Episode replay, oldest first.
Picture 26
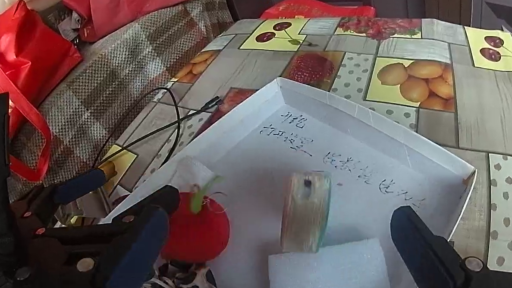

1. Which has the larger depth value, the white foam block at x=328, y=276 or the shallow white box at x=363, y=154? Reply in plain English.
The shallow white box lies farther out.
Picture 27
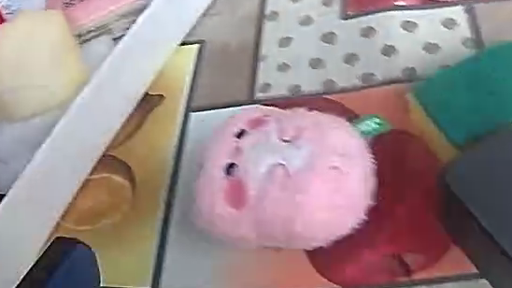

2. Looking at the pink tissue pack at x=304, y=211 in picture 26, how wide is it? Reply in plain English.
Best guess: 3.1 cm.
